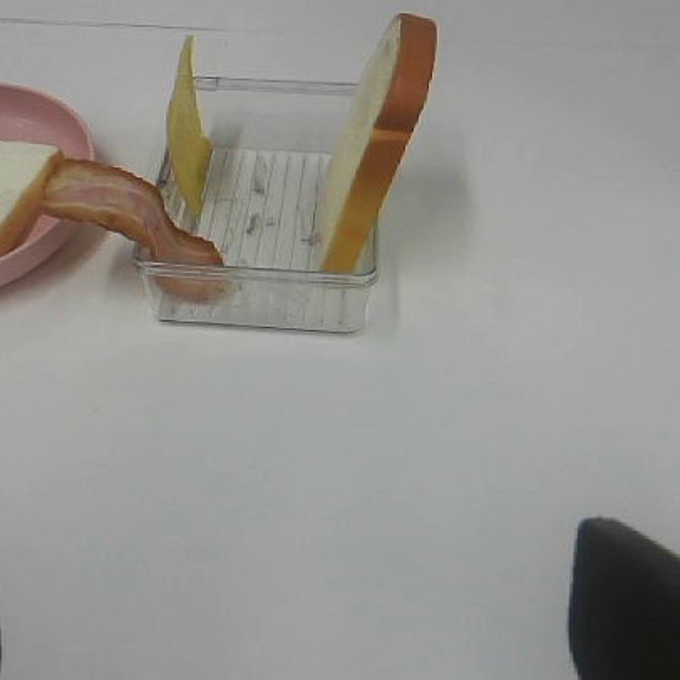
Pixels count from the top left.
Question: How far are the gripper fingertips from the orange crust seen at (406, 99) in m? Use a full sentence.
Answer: The gap between the jaw tips and the orange crust seen at (406, 99) is about 0.334 metres.

